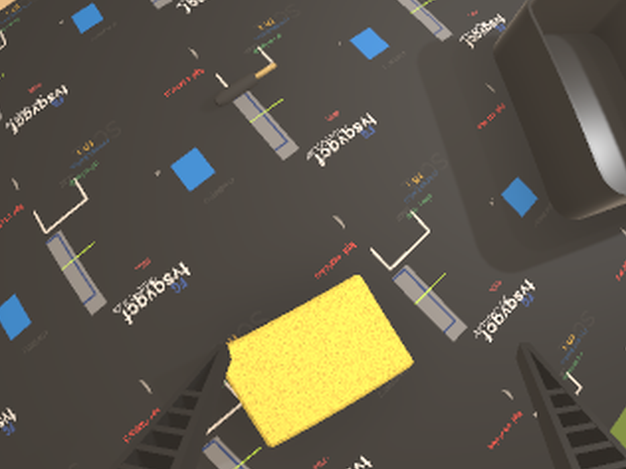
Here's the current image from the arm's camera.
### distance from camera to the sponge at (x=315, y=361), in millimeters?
244

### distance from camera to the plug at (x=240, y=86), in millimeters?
296

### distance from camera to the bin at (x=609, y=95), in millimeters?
330

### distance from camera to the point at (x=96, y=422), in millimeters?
254

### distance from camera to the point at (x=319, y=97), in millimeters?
309

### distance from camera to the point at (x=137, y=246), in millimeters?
279

